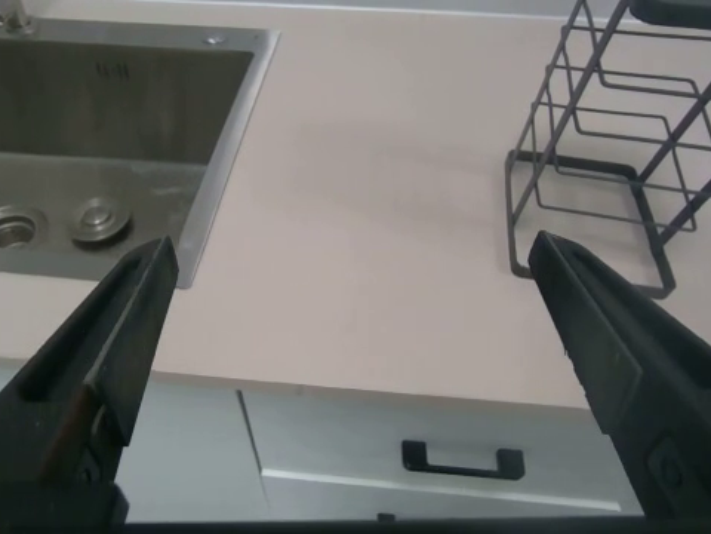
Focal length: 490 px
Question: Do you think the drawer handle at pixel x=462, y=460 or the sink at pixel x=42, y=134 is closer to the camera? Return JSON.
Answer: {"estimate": "drawer handle"}

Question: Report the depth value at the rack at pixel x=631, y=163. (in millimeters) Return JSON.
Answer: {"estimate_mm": 524}

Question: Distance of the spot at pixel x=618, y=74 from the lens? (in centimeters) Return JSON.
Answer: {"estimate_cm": 63.5}

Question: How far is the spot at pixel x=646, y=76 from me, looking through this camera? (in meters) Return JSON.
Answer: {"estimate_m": 0.651}

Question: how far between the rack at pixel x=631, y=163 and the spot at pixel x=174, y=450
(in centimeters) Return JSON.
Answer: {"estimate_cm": 55.7}

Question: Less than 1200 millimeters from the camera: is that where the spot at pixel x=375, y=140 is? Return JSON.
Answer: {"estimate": true}

